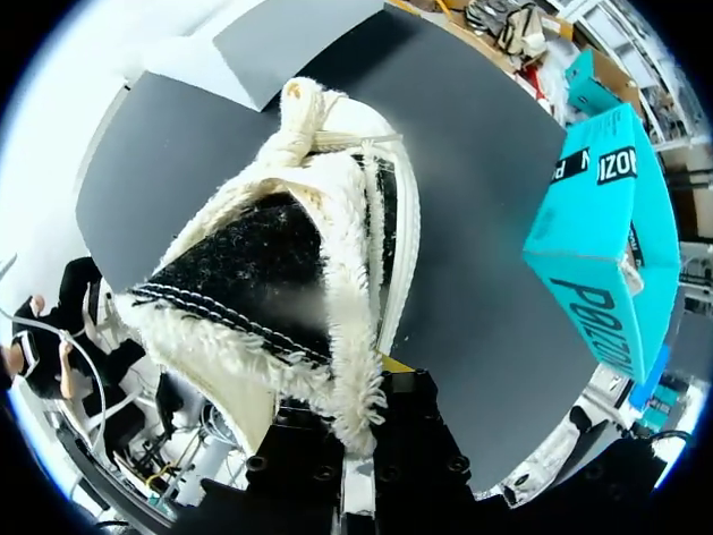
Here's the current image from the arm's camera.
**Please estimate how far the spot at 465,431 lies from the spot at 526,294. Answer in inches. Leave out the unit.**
9.1

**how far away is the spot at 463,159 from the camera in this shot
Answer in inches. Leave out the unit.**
9.7

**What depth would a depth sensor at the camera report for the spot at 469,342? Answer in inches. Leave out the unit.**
10.5

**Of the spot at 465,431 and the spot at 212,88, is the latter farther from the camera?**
no

